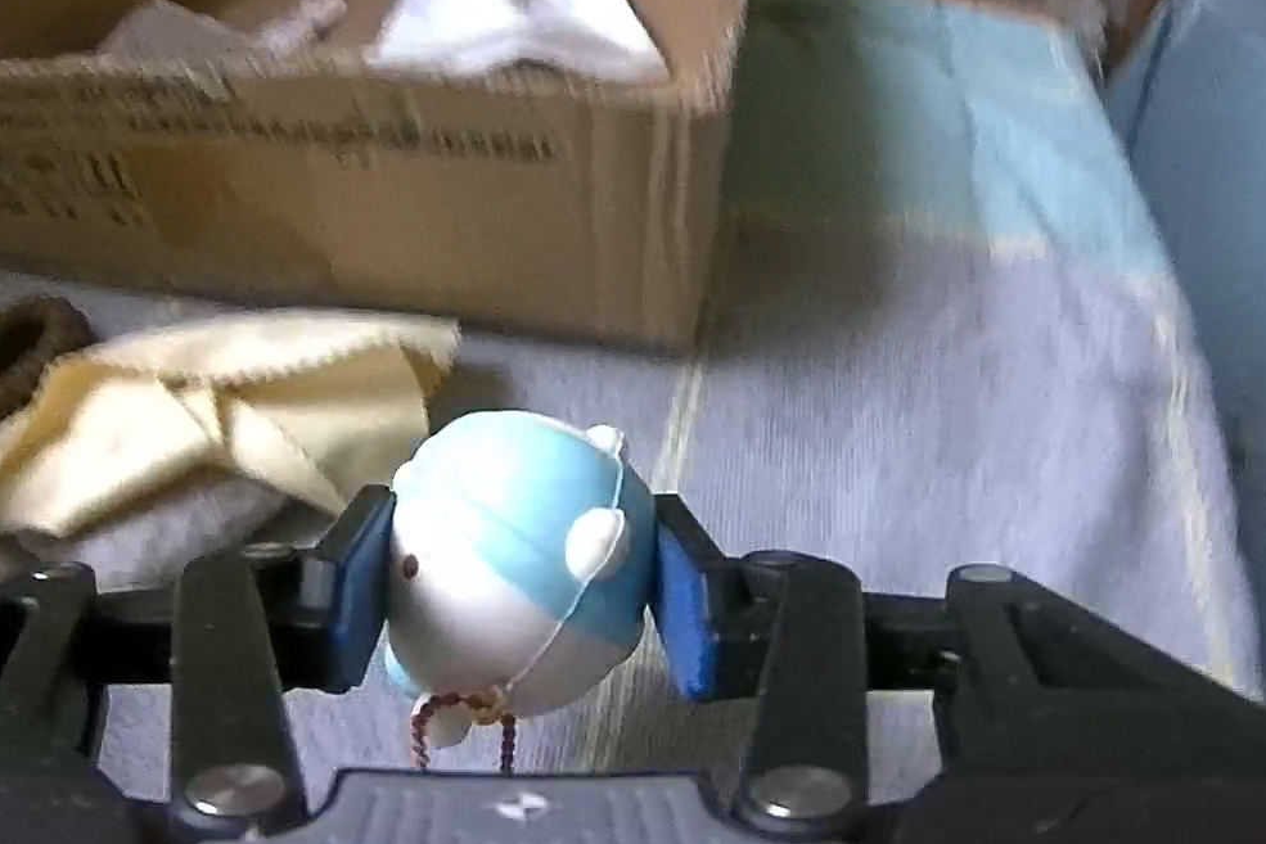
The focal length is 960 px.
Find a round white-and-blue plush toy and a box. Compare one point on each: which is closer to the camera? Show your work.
Round white-and-blue plush toy: at (522, 526), depth ≈ 11.9 cm
Box: at (543, 202), depth ≈ 22.6 cm
Depths: 11.9 < 22.6
Closer: round white-and-blue plush toy
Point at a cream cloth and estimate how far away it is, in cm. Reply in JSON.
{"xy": [307, 405], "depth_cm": 22.6}
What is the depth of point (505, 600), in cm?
11.5
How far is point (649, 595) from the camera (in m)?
0.126
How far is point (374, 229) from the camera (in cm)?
24.4
